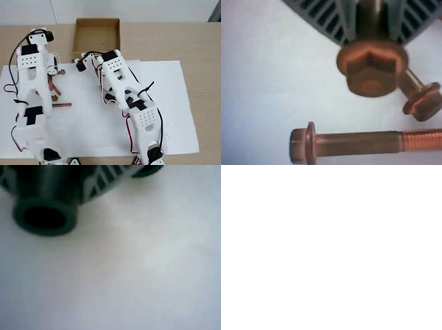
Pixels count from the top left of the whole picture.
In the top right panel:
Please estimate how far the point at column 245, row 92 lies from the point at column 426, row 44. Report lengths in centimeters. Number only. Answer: 21.9
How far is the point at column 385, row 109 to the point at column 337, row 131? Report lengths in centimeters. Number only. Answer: 6.9
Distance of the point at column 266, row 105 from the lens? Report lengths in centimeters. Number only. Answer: 19.7
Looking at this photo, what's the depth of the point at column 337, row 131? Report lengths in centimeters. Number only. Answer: 20.8
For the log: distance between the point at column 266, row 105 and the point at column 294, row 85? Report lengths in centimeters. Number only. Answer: 4.7
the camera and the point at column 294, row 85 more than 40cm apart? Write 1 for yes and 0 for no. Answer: 0
